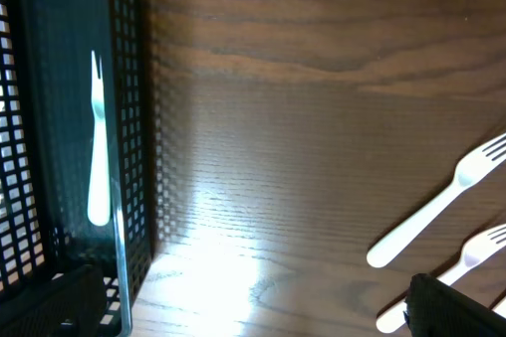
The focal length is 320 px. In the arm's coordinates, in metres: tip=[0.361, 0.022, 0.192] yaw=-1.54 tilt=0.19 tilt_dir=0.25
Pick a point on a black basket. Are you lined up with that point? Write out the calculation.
Black basket: at (18, 44)
Spot straight below the gripper: (263, 160)
Offset right in the image ≈ -0.206 m
Offset up in the image ≈ 0.099 m
Image right, in the arm's axes = (cos(yaw), sin(yaw)) = (cos(-1.54), sin(-1.54)) = (0.031, -1.000)
Image up, in the arm's axes = (-sin(yaw), cos(yaw)) = (1.000, 0.031)
Move = offset right × image right + offset up × image up = -0.206 × (0.031, -1.000) + 0.099 × (1.000, 0.031) = (0.093, 0.209) m
Target = tip + move = (0.361, 0.022) + (0.093, 0.209) = (0.454, 0.231) m
Distance to move = √(0.093² + 0.209²) = 0.229 m
Lined up (within 0.02 m)? 0.229 ≥ 0.02, so no
